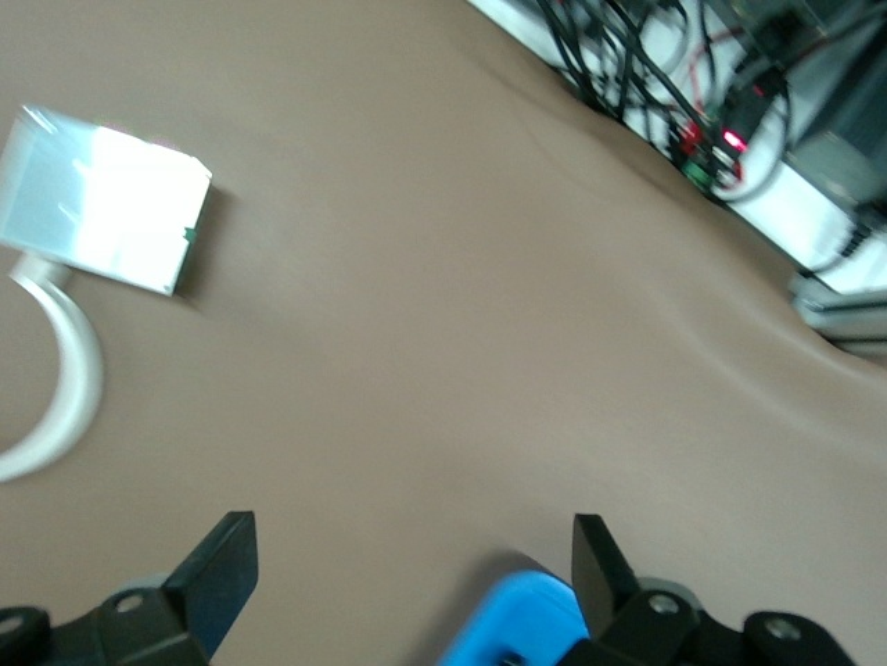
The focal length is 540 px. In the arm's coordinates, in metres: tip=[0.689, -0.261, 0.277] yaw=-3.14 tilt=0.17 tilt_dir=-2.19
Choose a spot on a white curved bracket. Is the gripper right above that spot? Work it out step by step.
White curved bracket: at (69, 415)
Going straight down, the gripper lands at: (402, 432)
Error right in the image ≈ -0.250 m
Error up in the image ≈ 0.021 m
Image right, in the arm's axes = (cos(yaw), sin(yaw)) = (cos(-3.14), sin(-3.14)) = (-1.000, -0.002)
Image up, in the arm's axes = (-sin(yaw), cos(yaw)) = (0.002, -1.000)
Move = error right × image right + error up × image up = -0.250 × (-1.000, -0.002) + 0.021 × (0.002, -1.000) = (0.250, -0.021) m
Goal = tip + move = (0.689, -0.261) + (0.250, -0.021) = (0.939, -0.282) m
Distance to move = √(0.250² + (-0.021)²) = 0.251 m
Lined up (within 0.02 m)? 0.251 ≥ 0.02, so no
